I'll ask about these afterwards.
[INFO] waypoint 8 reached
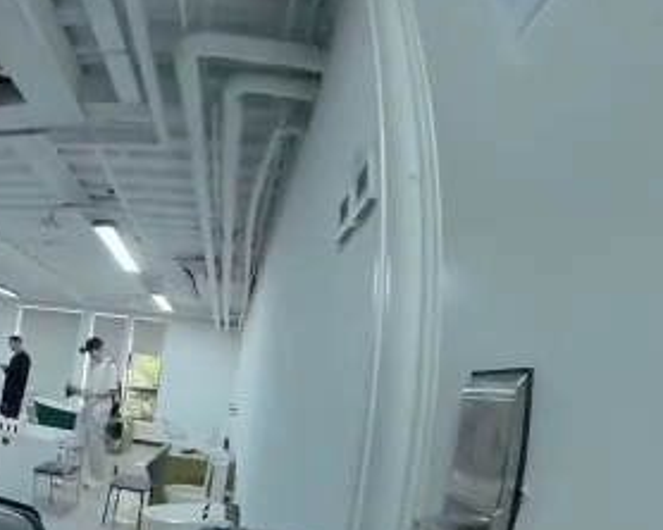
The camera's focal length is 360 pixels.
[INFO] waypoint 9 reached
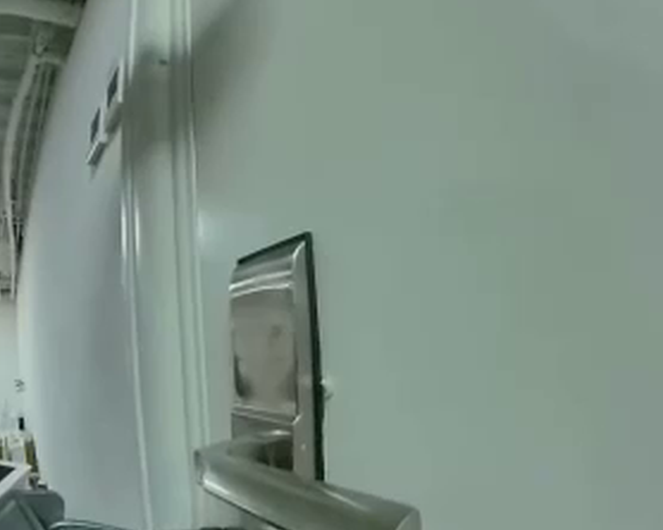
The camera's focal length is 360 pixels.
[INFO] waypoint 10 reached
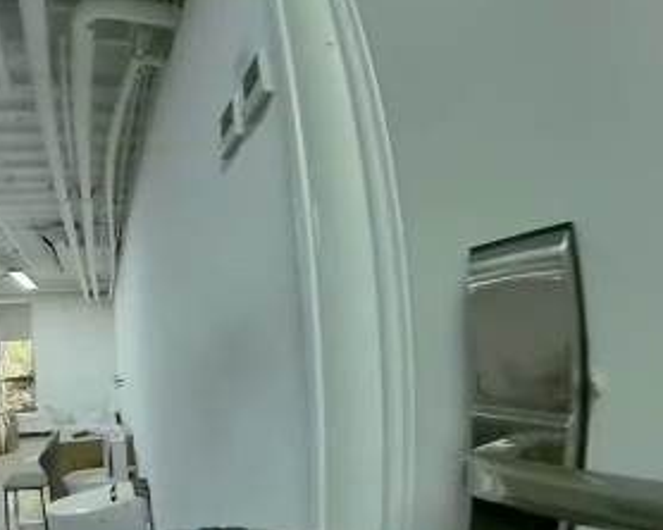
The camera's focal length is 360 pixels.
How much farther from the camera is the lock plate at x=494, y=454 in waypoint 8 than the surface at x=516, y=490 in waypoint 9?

12cm

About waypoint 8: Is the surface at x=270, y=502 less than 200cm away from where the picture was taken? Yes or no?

yes

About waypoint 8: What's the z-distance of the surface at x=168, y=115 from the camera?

roughly 175cm

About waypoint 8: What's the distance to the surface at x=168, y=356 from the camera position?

roughly 384cm

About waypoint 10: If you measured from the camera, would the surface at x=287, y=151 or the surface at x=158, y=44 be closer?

the surface at x=287, y=151

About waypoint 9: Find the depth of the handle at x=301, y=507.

roughly 11cm

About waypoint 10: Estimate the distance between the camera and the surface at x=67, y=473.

roughly 198cm

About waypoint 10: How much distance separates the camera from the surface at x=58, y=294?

roughly 322cm

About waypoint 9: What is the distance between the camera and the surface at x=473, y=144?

roughly 15cm

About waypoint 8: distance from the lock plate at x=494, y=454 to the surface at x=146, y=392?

roughly 428cm

